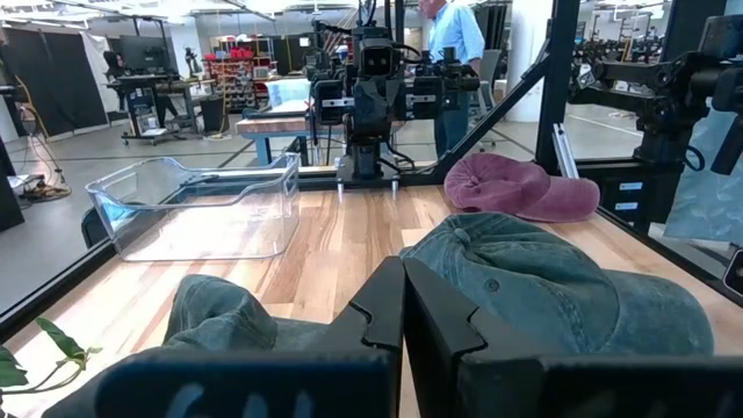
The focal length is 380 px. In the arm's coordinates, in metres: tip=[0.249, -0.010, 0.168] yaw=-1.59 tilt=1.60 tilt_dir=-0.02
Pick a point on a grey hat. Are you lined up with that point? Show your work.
Grey hat: pixel (558, 312)
Where the gripper would land if lowered straight down: below the image
Offset right in the image ≈ 0.127 m
Offset up in the image ≈ 0.151 m
Image right, in the arm's axes = (cos(yaw), sin(yaw)) = (cos(-1.59), sin(-1.59)) = (-0.019, -1.000)
Image up, in the arm's axes = (-sin(yaw), cos(yaw)) = (1.000, -0.019)
Move = offset right × image right + offset up × image up = 0.127 × (-0.019, -1.000) + 0.151 × (1.000, -0.019) = (0.149, -0.130) m
New position = tip + move = (0.249, -0.010) + (0.149, -0.130) = (0.398, -0.140) m
Length of the move = √(0.149² + (-0.130)²) = 0.198 m
Lined up (within 0.02 m)? 0.198 ≥ 0.02, so no
